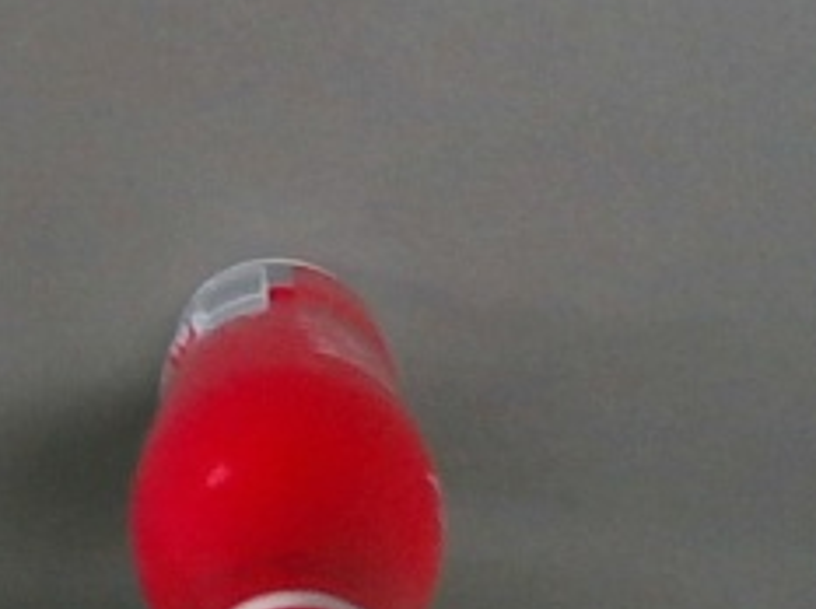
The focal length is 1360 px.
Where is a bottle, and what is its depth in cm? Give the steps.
Pixel: (288, 526)
Opposite edges: (148, 603), (440, 546)
Span in the image = √((440 - 148)² + (603 - 546)²) = 298 px
True span ≈ 4.1 cm
Distance from the camera = focal length · true span / span in the image = 1360 · 4.1 / 298 = 18.7 cm
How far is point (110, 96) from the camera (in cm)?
30.7
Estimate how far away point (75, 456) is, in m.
0.32
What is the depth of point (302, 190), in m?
0.31
